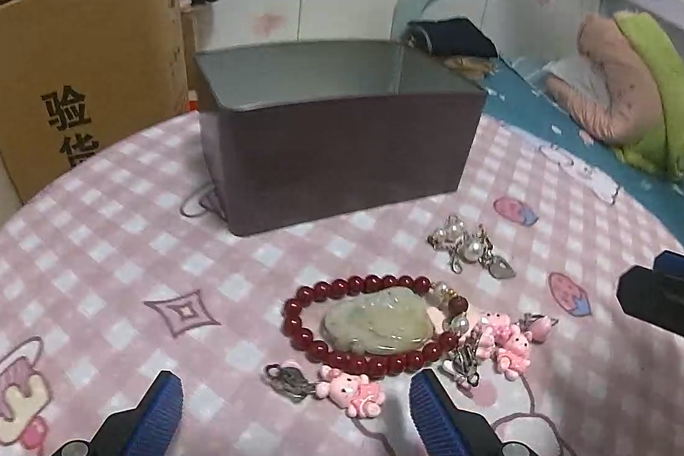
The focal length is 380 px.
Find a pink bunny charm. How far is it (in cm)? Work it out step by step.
Pixel: (354, 394)
Opposite edges: (316, 386), (383, 402)
Apparent size = √((383 - 316)² + (402 - 386)²) = 69 px
True size ≈ 2.5 cm
Depth = focal length · true size / apparent size = 380 · 2.5 / 69 = 13.8 cm
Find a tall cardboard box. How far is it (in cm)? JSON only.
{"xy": [81, 63], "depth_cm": 58.2}
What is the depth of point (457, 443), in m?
0.08
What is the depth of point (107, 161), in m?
0.23
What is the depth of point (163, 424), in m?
0.10
